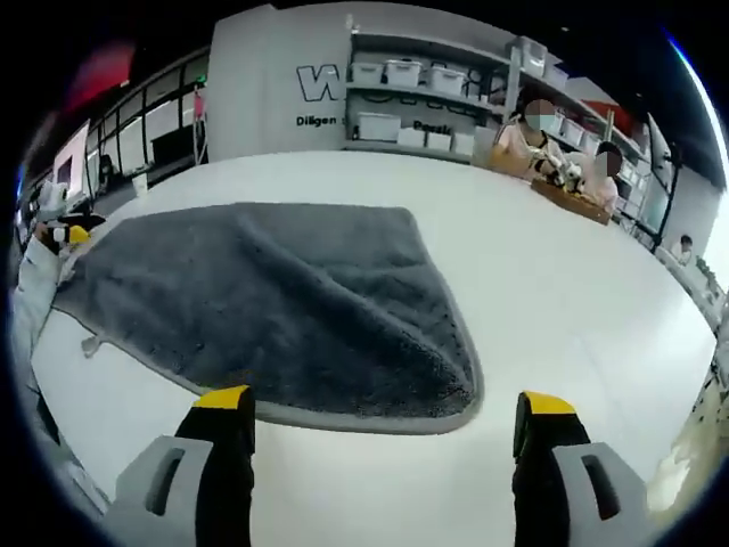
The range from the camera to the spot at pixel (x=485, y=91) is 189.6 centimeters.
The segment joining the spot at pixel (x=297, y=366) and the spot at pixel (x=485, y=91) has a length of 312.8 centimeters.
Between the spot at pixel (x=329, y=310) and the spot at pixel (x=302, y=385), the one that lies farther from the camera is the spot at pixel (x=329, y=310).
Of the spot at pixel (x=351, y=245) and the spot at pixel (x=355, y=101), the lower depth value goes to the spot at pixel (x=351, y=245).
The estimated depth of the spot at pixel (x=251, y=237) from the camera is 26.2 centimeters.
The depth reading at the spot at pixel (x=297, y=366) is 14.0 centimeters.
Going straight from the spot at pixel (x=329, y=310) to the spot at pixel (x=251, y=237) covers 16.6 centimeters.
